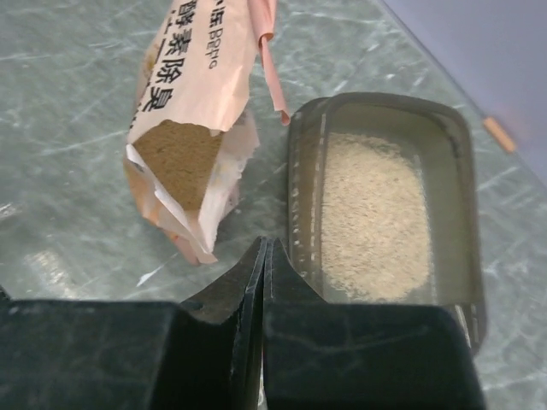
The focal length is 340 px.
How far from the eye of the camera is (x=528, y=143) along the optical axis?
604 millimetres

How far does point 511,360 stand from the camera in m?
0.510

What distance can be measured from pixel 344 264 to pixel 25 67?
483 millimetres

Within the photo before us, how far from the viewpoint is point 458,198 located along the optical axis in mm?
470

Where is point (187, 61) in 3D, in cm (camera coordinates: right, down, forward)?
(-6.8, -10.5, 24.7)

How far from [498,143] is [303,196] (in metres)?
0.444

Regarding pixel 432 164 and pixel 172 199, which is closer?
pixel 172 199

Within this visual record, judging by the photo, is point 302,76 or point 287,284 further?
point 302,76

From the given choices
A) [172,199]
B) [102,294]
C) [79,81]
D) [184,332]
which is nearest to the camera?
[184,332]

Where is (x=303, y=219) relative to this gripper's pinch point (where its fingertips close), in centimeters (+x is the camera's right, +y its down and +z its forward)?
(3.3, 0.1, 23.6)

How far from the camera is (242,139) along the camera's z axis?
0.267 meters

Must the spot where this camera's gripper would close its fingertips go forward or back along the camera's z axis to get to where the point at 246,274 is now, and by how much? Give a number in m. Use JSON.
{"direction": "back", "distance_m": 0.050}

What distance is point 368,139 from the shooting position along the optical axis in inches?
20.66

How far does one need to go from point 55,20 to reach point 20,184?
22.9 cm

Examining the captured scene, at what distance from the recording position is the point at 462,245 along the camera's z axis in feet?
1.493

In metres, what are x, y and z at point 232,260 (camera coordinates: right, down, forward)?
(-0.061, 0.073, 0.433)

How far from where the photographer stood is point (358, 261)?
462 millimetres

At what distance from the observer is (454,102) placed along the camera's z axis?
60.0 cm

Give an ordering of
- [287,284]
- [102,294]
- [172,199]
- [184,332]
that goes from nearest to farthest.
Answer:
[184,332]
[287,284]
[172,199]
[102,294]

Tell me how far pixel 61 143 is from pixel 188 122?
28.4 centimetres

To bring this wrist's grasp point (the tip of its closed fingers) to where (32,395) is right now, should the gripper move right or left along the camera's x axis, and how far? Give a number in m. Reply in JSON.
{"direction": "left", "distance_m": 0.016}

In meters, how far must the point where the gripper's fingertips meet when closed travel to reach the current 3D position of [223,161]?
0.129

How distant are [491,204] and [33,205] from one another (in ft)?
2.206

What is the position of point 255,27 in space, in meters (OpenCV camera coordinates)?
(-0.016, -0.115, 0.218)

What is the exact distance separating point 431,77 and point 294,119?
0.324 meters

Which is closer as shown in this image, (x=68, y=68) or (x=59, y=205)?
(x=59, y=205)

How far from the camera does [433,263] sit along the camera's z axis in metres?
0.500
